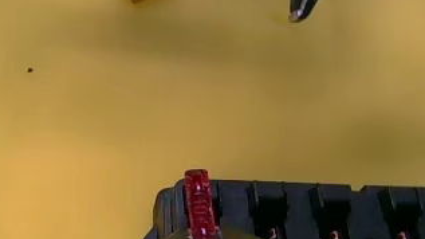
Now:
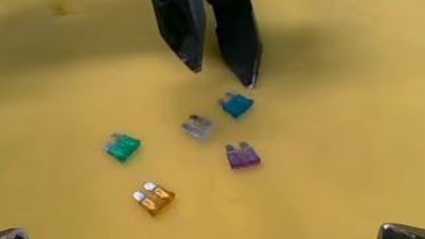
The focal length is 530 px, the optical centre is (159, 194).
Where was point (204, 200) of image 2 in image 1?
out of view
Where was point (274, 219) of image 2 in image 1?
[322, 52]
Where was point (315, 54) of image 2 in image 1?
out of view
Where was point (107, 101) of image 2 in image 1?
out of view
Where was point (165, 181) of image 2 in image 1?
out of view
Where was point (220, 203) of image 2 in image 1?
[244, 7]
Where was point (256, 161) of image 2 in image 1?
out of view
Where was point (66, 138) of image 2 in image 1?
out of view
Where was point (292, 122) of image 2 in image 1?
out of view
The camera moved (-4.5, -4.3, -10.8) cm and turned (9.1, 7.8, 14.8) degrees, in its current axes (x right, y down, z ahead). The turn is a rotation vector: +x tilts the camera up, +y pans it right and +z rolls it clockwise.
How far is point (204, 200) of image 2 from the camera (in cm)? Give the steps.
Match in image 1: out of view, so can't triangulate
Depth by eye ≈ 30.5 cm
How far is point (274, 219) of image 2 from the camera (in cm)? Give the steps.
Match in image 1: (322, 52)
Lens distortion: small
With the camera's turn undone = (322, 52) rotated by (-9.1, -7.8, -14.8) degrees = (214, 116)
Parallax in y = 116 - 219 = -103 px
Pixels from centre = 116 - 194 = -78 px
Depth = (focal length × move down - pixels from centre × move ahead) / parallax = (530 × (-4.3) - (-78) × (-10.8)) / (-103) = (-2279 - 842.4) / (-103) = -3121.4 / (-103) = 30.3 cm
